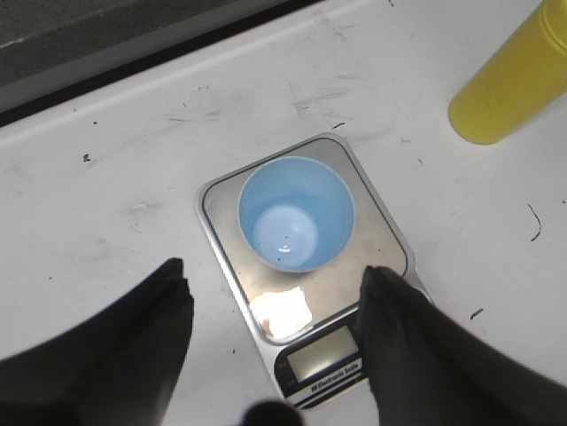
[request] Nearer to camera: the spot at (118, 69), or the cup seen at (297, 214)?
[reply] cup seen at (297, 214)
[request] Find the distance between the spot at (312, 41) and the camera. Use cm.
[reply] 45.5
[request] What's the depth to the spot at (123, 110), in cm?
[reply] 41.0
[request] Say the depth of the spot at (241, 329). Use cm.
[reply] 35.9
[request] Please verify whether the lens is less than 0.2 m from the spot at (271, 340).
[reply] No
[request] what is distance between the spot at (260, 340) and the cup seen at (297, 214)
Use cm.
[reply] 10.2
